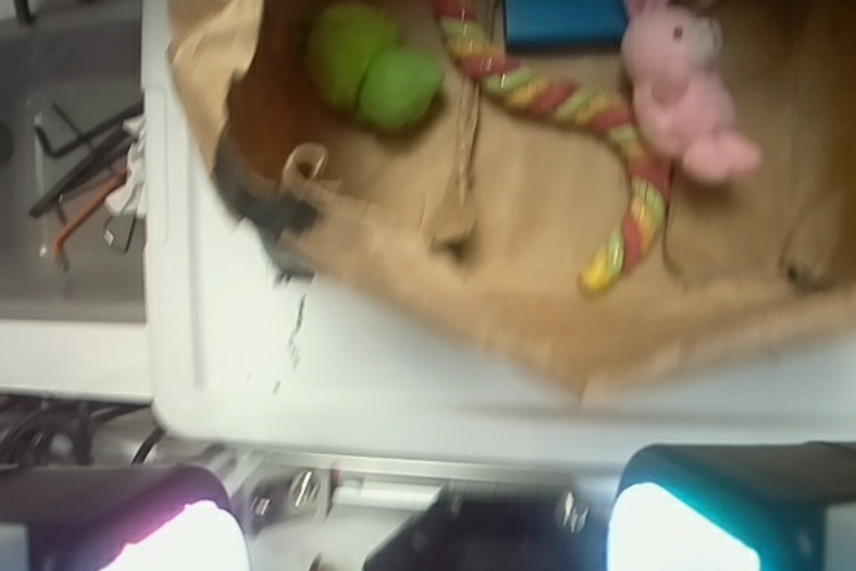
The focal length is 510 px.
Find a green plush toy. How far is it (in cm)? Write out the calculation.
Position in the image: (375, 79)
Edges: (316, 18), (421, 120)
Size in the image = √((421 − 316)² + (120 − 18)²) = 146 px
Physical size ≈ 6.6 cm
Distance = focal length × physical size ÷ size in the image = 510 × 6.6 ÷ 146 = 23.1 cm
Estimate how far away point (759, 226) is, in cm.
24.0
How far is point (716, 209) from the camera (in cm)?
24.2
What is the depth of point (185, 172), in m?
0.29
